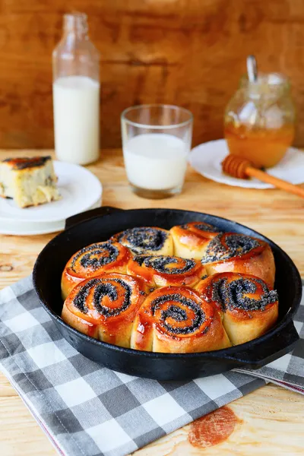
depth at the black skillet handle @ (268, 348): 710mm.
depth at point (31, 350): 778mm.
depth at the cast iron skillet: 705mm.
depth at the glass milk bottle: 1101mm.
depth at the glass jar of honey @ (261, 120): 1107mm.
